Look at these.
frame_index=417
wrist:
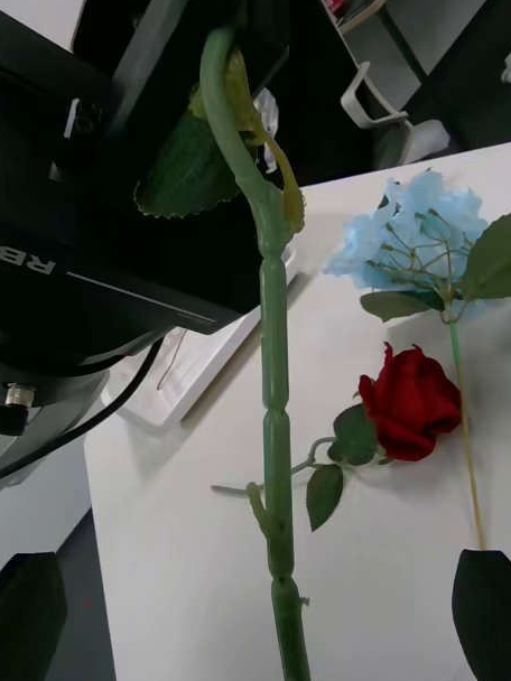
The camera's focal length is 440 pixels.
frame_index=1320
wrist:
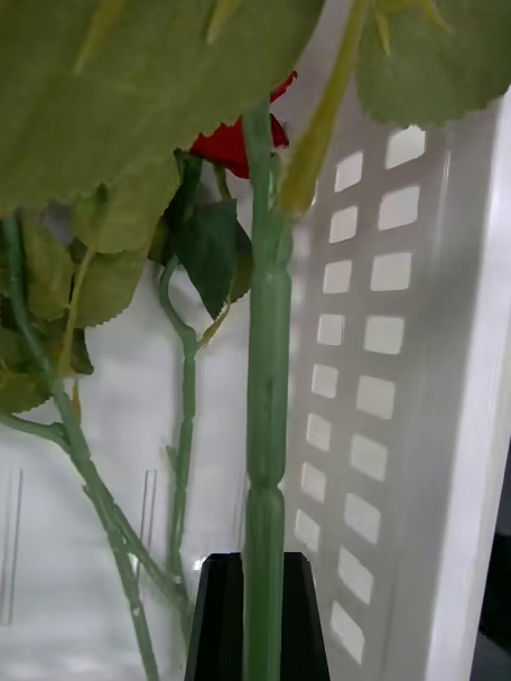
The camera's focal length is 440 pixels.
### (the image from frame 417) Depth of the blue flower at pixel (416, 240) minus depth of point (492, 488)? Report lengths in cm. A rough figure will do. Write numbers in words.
Six centimetres.

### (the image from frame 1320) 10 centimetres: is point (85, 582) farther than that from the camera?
Yes.

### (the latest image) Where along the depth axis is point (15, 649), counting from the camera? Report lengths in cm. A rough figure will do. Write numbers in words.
Nineteen centimetres.

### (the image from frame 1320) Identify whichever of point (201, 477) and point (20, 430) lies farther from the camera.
Point (201, 477).

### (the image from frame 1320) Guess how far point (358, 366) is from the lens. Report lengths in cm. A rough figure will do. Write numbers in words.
Nineteen centimetres.

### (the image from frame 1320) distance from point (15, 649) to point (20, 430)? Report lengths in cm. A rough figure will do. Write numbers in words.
Ten centimetres.

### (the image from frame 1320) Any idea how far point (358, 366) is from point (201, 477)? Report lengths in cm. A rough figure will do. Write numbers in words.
Ten centimetres.

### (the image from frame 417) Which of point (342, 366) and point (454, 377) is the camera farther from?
Point (342, 366).

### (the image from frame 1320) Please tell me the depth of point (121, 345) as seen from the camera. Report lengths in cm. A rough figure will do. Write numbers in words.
Twenty-one centimetres.

